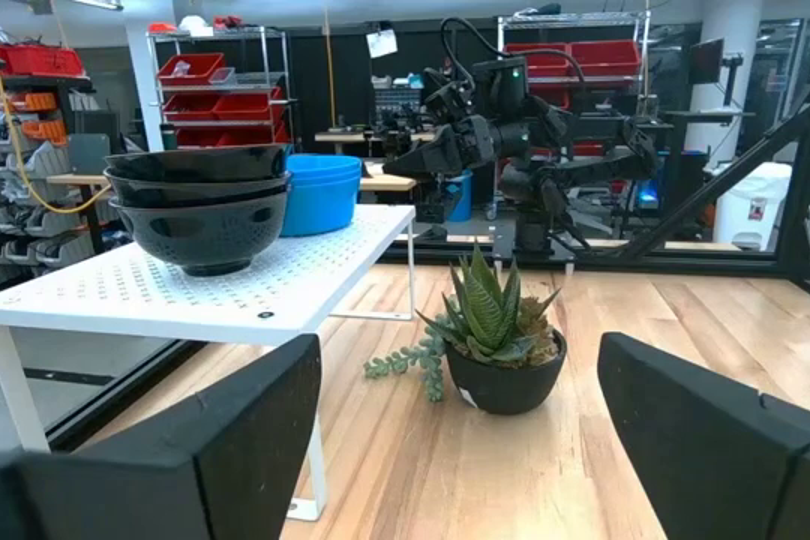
Q: Operator check: the small potted green plant left or right of TCP?
A: Right
Q: The bowl @ (204, 239) sideways from the fingers: how far, in m?
A: Left 0.147 metres
Q: How far forward, along the gripper's axis, is the bowl @ (204, 239) from the tips of the jaws, in m?
A: About 0.197 metres
Q: What's the distance to the small potted green plant from the camera position, in m?
A: About 0.377 metres
